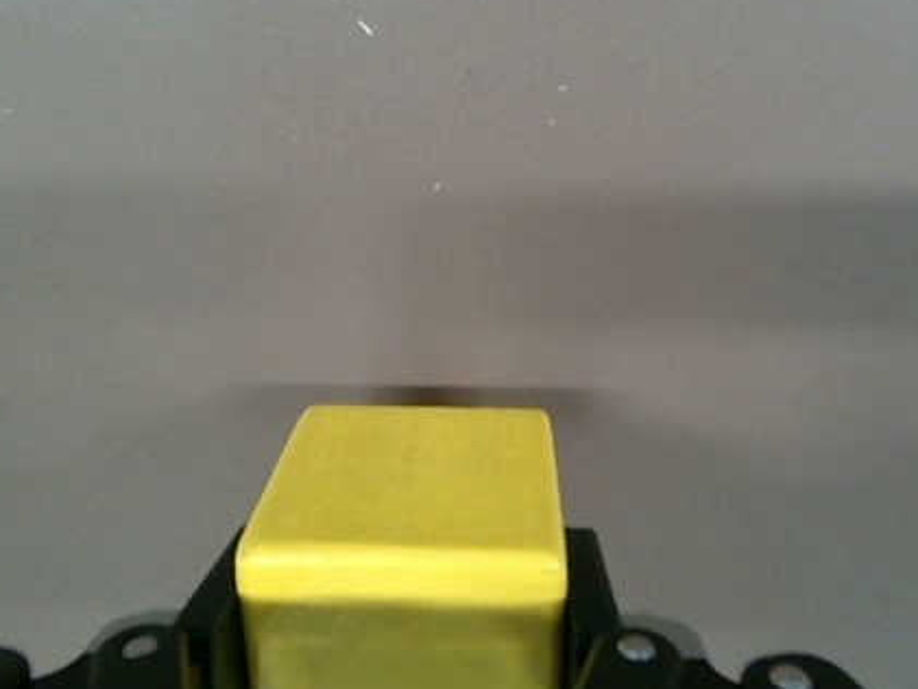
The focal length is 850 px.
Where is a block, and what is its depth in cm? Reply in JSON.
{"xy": [402, 583], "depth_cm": 12.6}
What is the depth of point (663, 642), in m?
0.12
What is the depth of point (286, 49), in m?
0.18
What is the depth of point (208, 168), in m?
0.18
